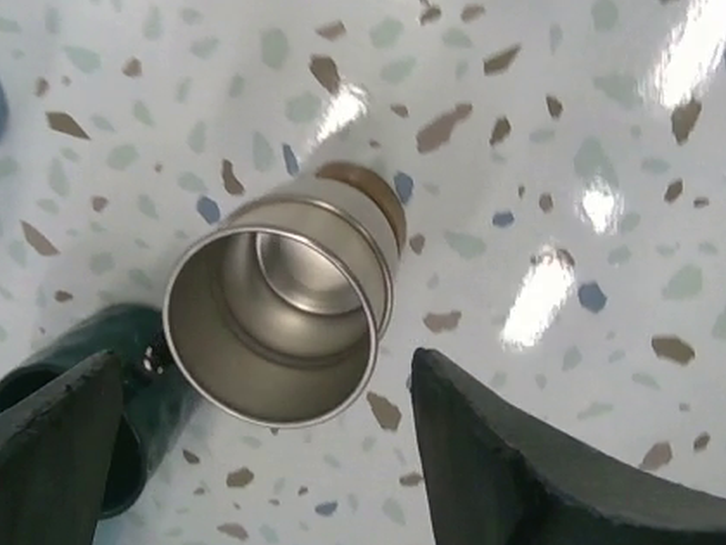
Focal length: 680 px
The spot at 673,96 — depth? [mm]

294mm

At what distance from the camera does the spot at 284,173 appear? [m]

0.337m

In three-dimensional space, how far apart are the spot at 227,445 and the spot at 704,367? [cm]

26.1cm

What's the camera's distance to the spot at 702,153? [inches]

11.8in

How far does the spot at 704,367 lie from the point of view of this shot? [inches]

13.2in

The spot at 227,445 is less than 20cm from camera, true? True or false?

False

